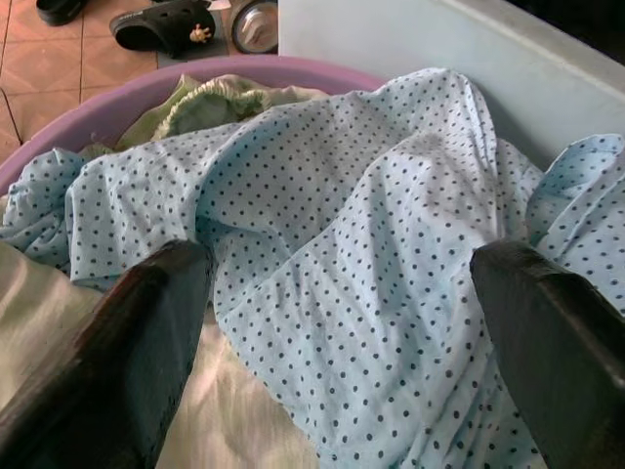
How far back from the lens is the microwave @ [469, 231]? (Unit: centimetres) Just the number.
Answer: not visible
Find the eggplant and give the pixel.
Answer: can't see any eggplant
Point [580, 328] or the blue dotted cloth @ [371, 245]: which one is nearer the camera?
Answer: point [580, 328]
